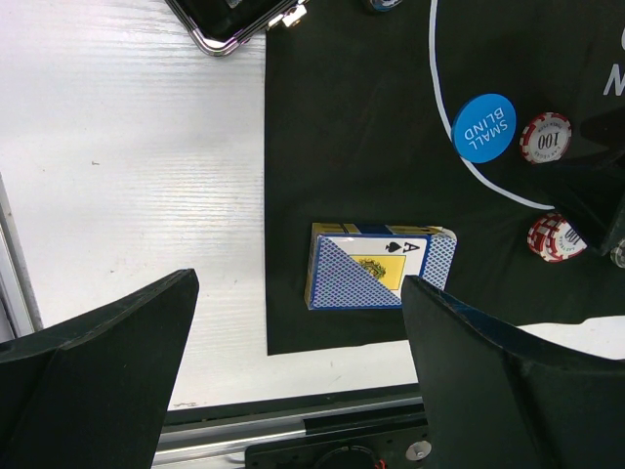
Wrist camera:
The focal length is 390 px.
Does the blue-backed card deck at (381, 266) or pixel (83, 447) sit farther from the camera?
My answer is the blue-backed card deck at (381, 266).

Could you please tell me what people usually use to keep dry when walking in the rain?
An umbrella or a raincoat.

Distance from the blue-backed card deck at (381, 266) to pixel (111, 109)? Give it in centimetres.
Somewhere around 21.2 centimeters.

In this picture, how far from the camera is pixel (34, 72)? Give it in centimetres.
22.0 centimeters from the camera.

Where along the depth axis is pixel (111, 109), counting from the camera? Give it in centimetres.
23.6 centimeters or so.

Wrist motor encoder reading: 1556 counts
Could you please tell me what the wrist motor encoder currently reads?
The wrist motor encoder reads 1556 counts.

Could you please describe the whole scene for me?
The view looks down on a pale table partly covered by a black mat with white markings, with two dark gripper fingers reaching in from the bottom. A box of playing cards rests on the mat between the fingertips, and poker chips and a round blue button lie to the right. Part of a dark case with a metal rim shows at the top.

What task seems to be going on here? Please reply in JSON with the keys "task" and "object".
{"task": "apparently positioning the gripper to pick up an object", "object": "box of playing cards"}

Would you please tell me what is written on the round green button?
The round button is actually blue, and it reads "SMALL BLIND".

